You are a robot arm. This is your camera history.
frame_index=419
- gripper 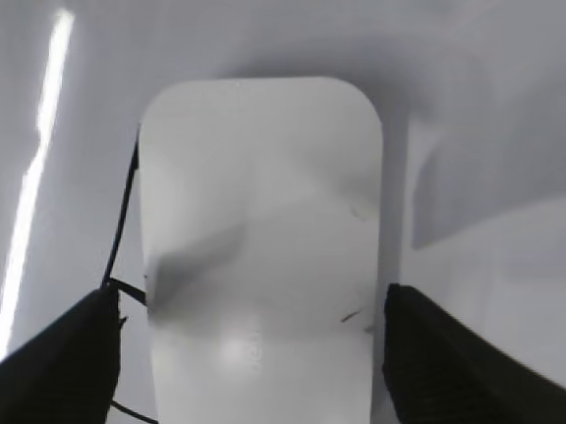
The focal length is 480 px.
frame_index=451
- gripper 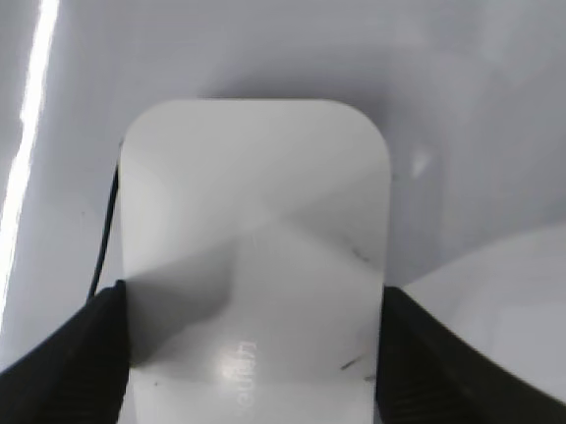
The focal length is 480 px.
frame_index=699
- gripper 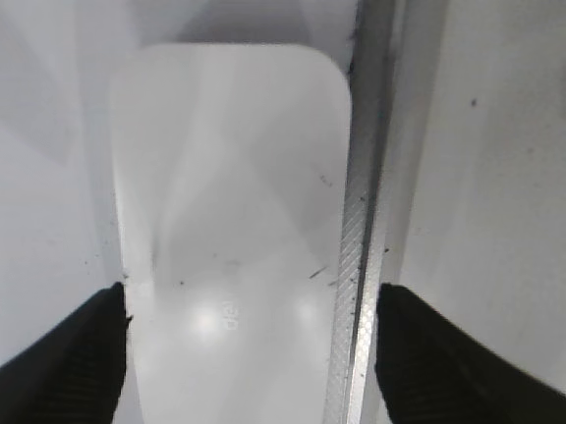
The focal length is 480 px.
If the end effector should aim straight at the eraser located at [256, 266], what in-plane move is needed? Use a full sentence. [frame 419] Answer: Aiming the tool tip at the eraser located at [256, 266] without moving forward requires 0.002 m right and 0.012 m up.
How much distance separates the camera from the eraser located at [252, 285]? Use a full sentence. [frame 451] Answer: The estimated depth of the eraser located at [252, 285] from the camera is 0.107 m.
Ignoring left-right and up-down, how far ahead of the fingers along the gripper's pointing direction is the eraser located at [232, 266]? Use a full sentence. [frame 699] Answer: The forward distance from the fingertips along the approach axis to the eraser located at [232, 266] is 0.016 m.
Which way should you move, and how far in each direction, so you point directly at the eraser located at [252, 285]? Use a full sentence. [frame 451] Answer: You point straight at the eraser located at [252, 285] after moving 0.001 m right and 0.015 m up.
